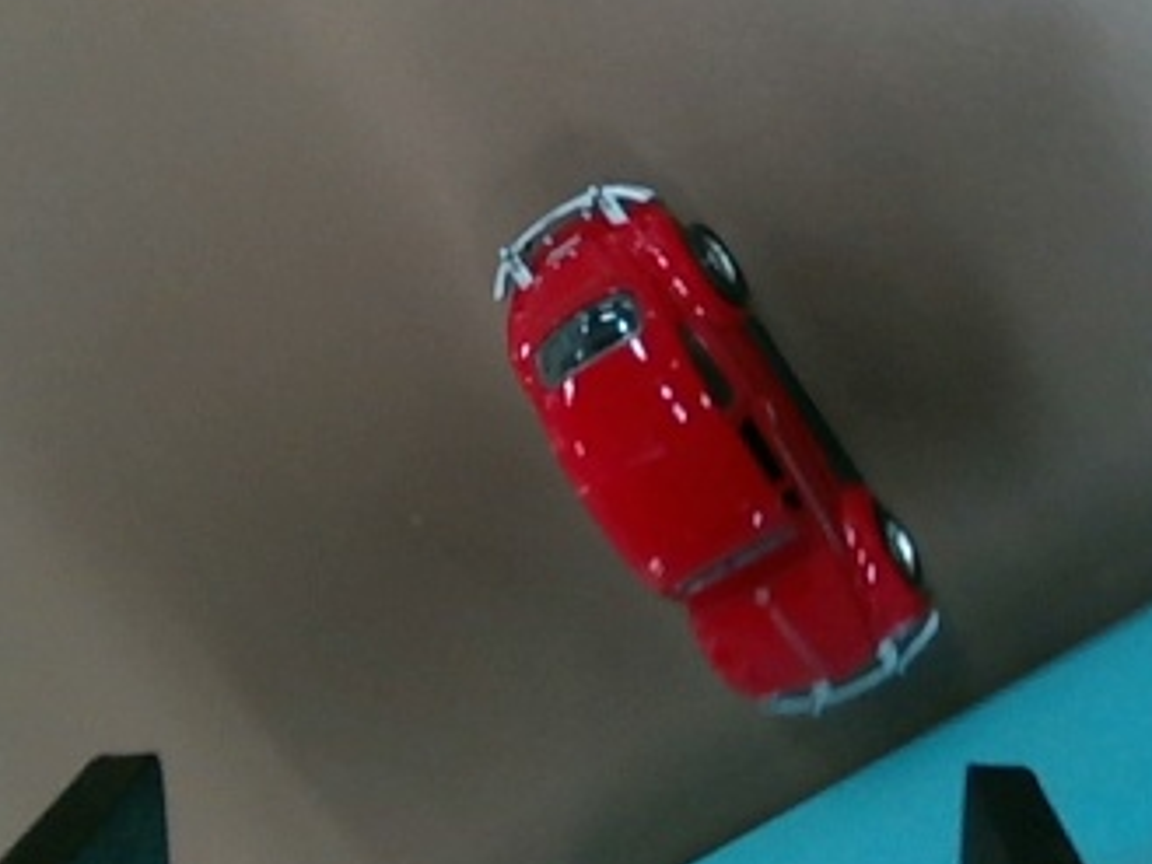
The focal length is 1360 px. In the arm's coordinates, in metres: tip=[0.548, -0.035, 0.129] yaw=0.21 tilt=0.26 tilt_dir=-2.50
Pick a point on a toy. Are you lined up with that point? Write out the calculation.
Toy: at (695, 442)
Spot straight below the gripper: (722, 516)
Error right in the picture ~ -0.006 m
Error up in the picture ~ 0.015 m
Picture right, in the arm's axes = (cos(yaw), sin(yaw)) = (cos(0.21), sin(0.21)) = (0.978, 0.208)
Picture up, in the arm's axes = (-sin(yaw), cos(yaw)) = (-0.208, 0.978)
Move = error right * picture right + error up * picture up = -0.006 * (0.978, 0.208) + 0.015 * (-0.208, 0.978) = (-0.009, 0.013) m
Goal = tip + move = (0.548, -0.035) + (-0.009, 0.013) = (0.539, -0.022) m
Distance to move = sqrt((-0.009)**2 + 0.013**2) = 0.016 m
Lined up (within 0.02 m)? 0.016 < 0.02, so yes
